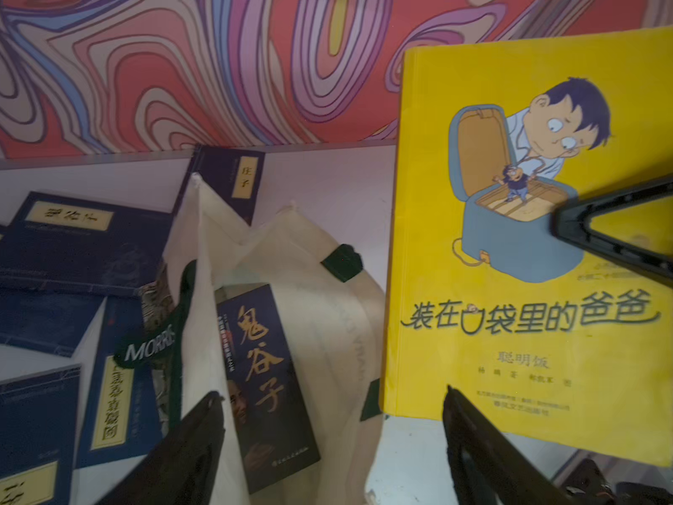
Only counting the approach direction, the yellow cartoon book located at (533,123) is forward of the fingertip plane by 11.3 centimeters.
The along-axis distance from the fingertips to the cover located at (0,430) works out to 12.2 centimeters.
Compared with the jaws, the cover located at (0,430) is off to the left.
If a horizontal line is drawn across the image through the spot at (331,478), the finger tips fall above it.
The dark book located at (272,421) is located 29.3 centimeters from the end effector's fingertips.
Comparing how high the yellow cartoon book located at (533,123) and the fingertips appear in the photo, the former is higher.
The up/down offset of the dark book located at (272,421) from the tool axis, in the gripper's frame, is 24.0 centimeters down.
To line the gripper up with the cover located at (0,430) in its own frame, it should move 34.8 centimeters to the left and 20.6 centimeters down.
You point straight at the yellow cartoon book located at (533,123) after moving 11.7 centimeters to the right and 7.5 centimeters up.
